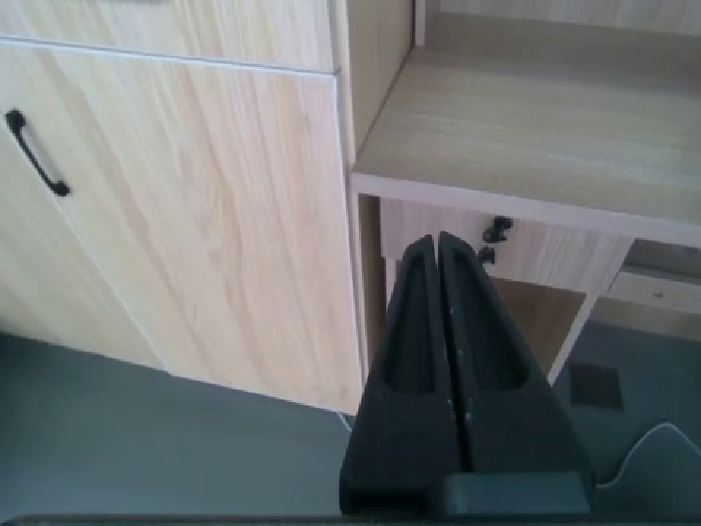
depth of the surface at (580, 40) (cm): 74
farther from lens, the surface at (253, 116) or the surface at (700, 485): surface at (700, 485)
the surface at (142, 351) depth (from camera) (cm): 101
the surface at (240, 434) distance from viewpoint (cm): 103
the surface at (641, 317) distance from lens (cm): 118
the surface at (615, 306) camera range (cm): 117
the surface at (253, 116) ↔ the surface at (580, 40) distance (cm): 55
